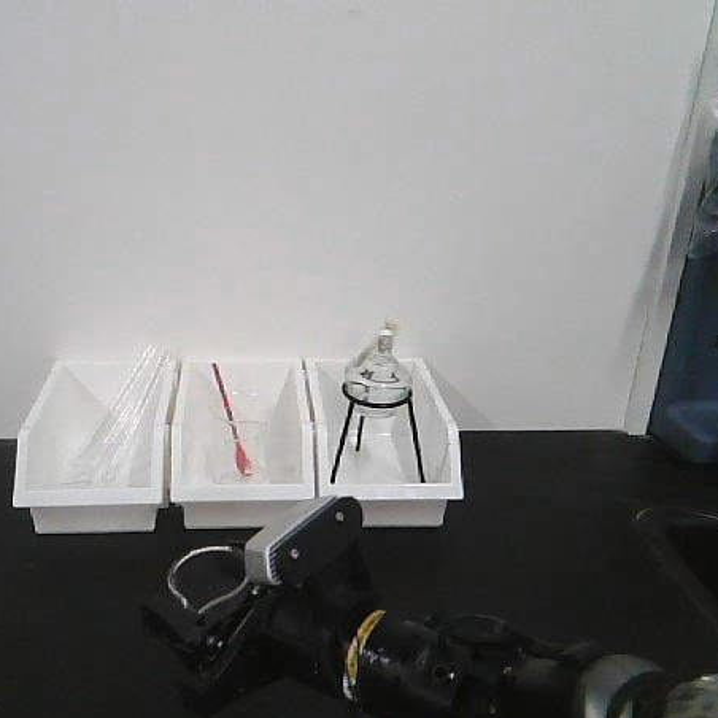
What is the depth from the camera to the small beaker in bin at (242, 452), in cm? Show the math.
Edge pixels: (215, 452), (270, 452)
Actual size ≈ 7.0 cm
Size in pixels = 270 - 215 = 55 px
Focal length ≈ 780 px
Distance from the camera = focal length × actual size / size in pixels = 780 × 7.0 / 55 = 99.3 cm
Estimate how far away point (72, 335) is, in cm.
99.1
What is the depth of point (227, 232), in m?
0.947
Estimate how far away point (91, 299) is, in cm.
97.1
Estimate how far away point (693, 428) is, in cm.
98.1
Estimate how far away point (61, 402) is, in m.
0.990
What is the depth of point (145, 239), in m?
0.945
